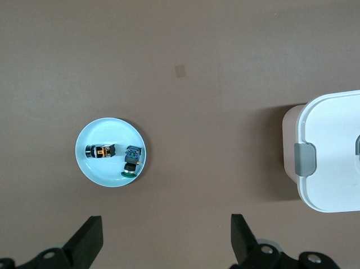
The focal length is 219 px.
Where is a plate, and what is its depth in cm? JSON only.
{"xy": [92, 171], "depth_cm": 58.3}
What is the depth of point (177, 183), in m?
0.586
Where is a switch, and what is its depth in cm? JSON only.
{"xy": [100, 150], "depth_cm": 54.2}
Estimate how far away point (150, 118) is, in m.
0.563
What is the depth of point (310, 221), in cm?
59.0
